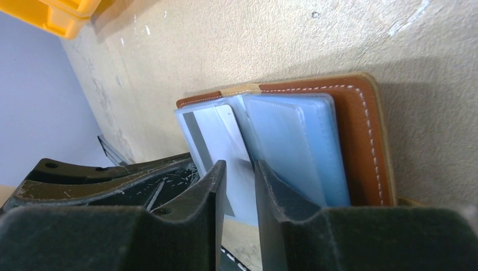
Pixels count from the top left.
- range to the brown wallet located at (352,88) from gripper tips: 8 cm
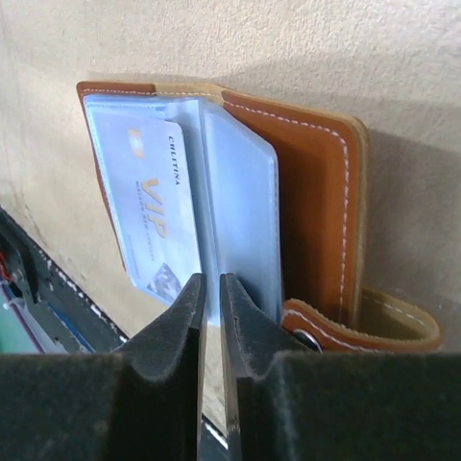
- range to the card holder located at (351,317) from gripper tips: 6 cm
